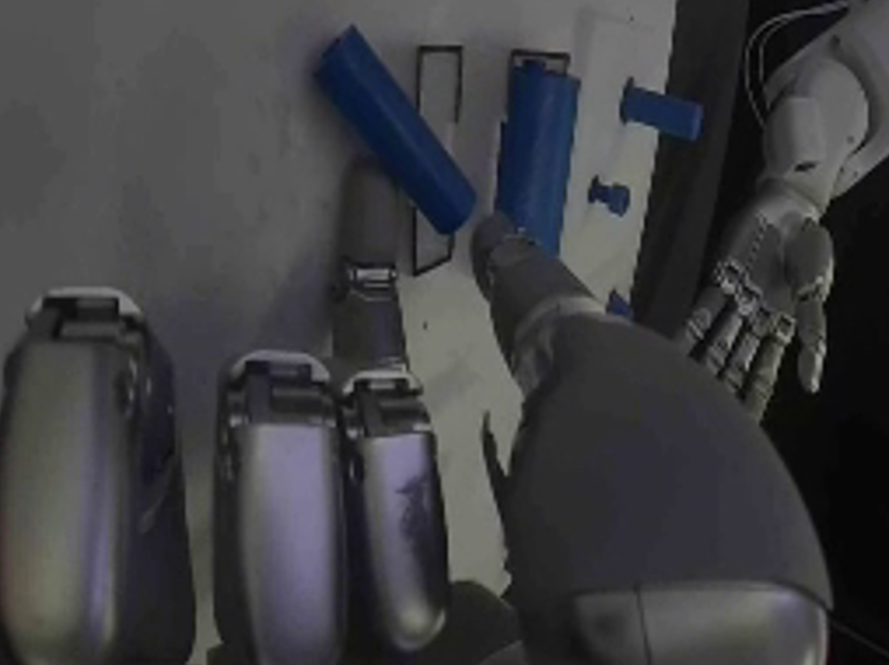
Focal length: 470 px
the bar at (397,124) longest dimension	6 centimetres
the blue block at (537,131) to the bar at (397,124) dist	6 centimetres
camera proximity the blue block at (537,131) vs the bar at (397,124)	the bar
